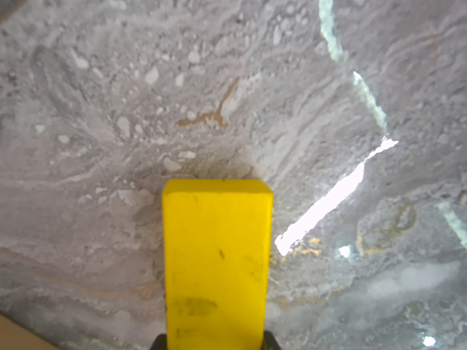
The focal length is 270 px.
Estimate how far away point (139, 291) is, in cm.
9.8
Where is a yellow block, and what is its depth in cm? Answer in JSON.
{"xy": [216, 213], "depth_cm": 7.2}
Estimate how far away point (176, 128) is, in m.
0.079
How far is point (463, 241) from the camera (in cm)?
9.5
